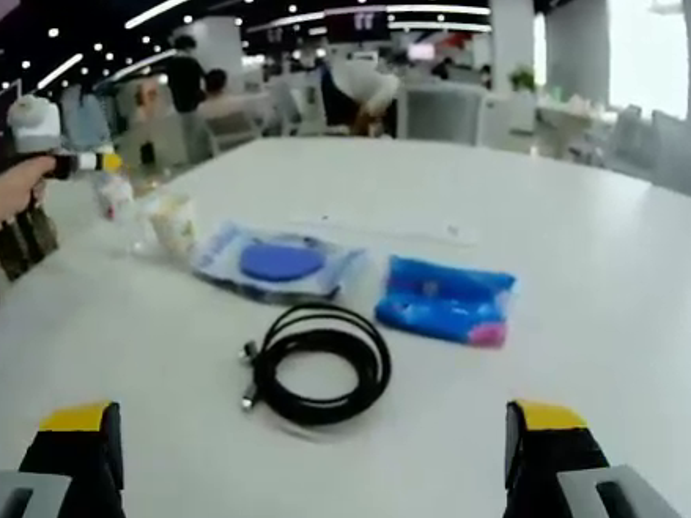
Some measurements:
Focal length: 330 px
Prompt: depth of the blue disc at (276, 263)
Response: 39.1 cm

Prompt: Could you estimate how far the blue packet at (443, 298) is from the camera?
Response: 31.7 cm

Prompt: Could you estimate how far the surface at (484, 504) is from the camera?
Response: 15.9 cm

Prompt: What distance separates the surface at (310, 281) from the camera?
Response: 36.5 cm

